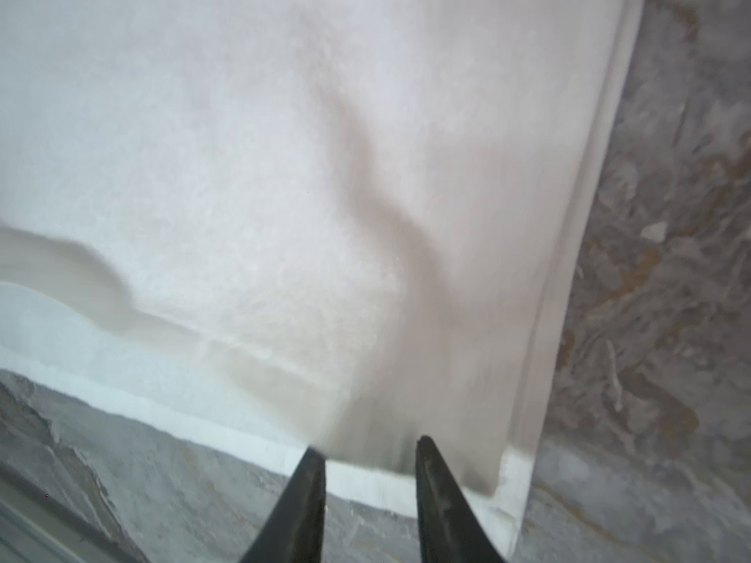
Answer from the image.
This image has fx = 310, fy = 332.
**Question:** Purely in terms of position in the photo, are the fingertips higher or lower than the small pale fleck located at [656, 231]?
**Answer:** lower

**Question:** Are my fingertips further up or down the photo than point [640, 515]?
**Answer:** up

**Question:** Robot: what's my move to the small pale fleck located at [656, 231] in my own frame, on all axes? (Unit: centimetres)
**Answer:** right 8.6 centimetres, up 5.7 centimetres and forward 2.6 centimetres

